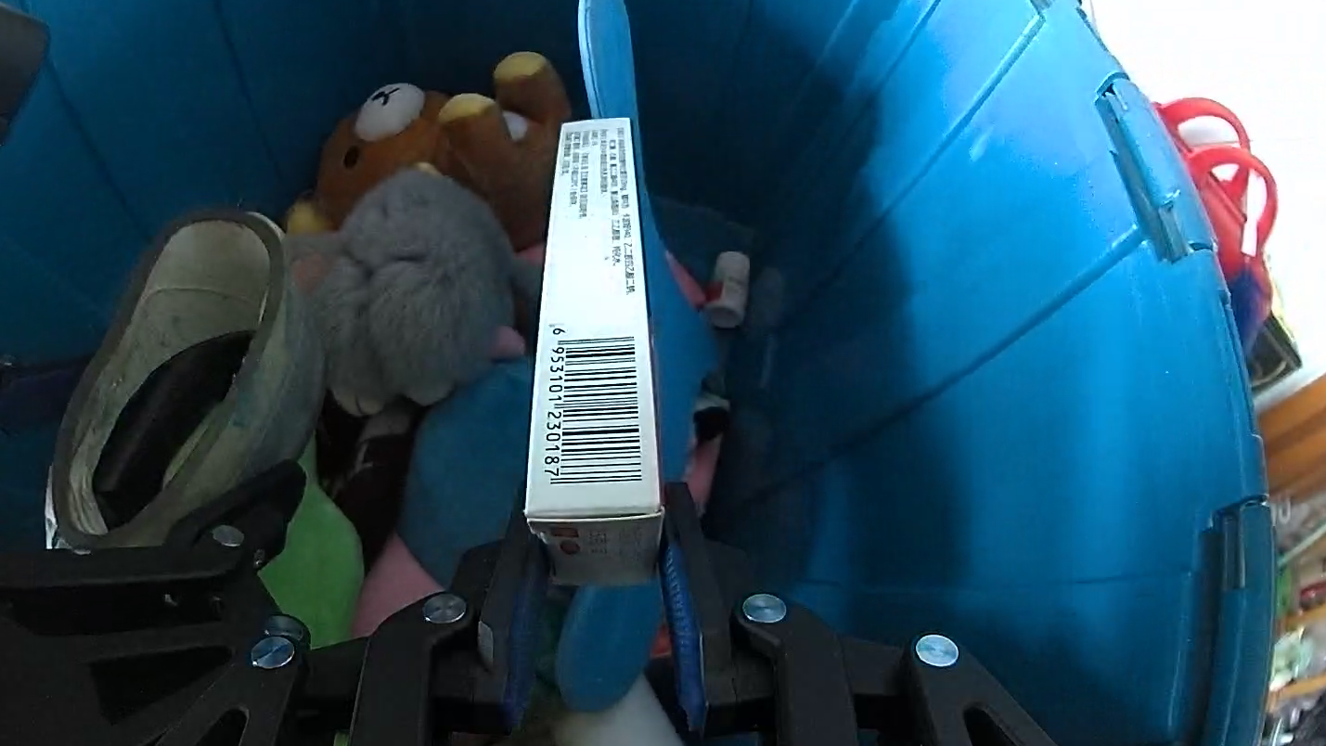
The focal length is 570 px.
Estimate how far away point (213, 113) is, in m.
0.242
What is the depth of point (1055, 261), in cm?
11.4
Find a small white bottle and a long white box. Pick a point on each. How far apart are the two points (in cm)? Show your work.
Small white bottle: pixel (728, 283), depth ≈ 39.0 cm
Long white box: pixel (598, 329), depth ≈ 11.7 cm
Difference across the image ≈ 9.6 cm
Depth difference = 39.0 - 11.7 = 27.3 cm
Total distance = √(difference across the image² + depth difference²) = √(9.6² + 27.3²) = 28.9 cm
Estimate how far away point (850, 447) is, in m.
0.197
